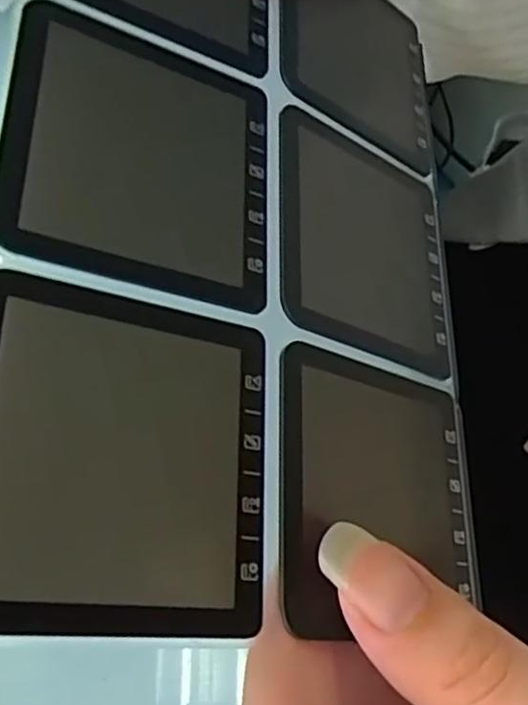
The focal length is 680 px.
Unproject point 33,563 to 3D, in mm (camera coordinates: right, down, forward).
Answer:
(-34, 31, 99)

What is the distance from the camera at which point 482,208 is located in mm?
402

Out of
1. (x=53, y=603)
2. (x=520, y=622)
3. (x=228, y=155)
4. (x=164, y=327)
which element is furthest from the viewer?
(x=520, y=622)

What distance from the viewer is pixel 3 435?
0.11m

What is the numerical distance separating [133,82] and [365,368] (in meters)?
0.07

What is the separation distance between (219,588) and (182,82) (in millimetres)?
101

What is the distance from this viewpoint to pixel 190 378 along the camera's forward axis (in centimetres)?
12.1

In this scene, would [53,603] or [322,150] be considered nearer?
[53,603]

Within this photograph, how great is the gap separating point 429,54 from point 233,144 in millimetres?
129

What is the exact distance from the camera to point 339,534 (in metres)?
0.11

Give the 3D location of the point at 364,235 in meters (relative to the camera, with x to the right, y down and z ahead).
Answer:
(0.024, -0.027, 0.164)

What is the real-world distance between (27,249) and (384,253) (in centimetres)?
8.4

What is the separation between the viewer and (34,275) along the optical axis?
11.6 cm

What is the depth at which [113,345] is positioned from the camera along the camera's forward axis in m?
0.12

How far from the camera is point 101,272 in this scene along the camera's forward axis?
0.401ft

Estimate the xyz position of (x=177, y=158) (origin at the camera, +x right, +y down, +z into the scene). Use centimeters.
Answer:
(-1.7, -3.8, 14.3)

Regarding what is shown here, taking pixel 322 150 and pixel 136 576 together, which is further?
pixel 322 150

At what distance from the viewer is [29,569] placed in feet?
0.32

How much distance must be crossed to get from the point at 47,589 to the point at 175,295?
0.06 metres

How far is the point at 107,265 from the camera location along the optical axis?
4.84 inches

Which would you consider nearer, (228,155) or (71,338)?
(71,338)

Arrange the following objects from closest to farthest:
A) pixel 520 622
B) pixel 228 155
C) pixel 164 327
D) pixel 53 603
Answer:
pixel 53 603 → pixel 164 327 → pixel 228 155 → pixel 520 622
